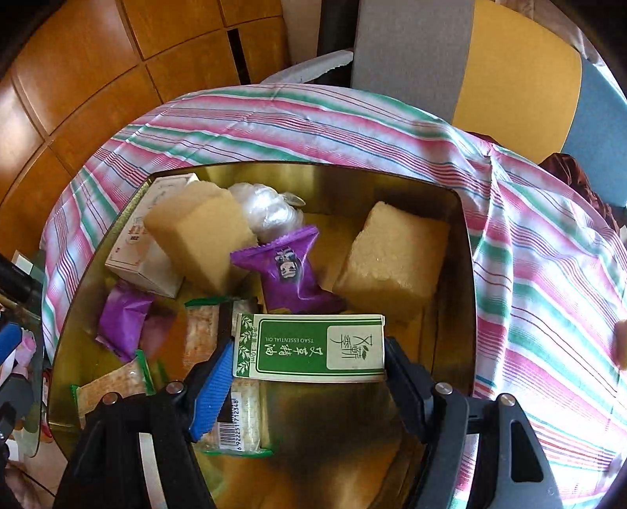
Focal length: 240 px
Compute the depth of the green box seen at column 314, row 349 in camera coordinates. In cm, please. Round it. about 10 cm
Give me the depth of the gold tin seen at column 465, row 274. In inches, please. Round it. about 4 in
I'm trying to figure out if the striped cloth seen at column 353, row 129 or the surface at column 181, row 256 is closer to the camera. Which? the surface at column 181, row 256
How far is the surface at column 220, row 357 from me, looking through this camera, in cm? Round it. about 9 cm
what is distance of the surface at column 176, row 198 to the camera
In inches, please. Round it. about 5 in
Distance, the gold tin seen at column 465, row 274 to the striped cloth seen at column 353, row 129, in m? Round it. about 0.24 m
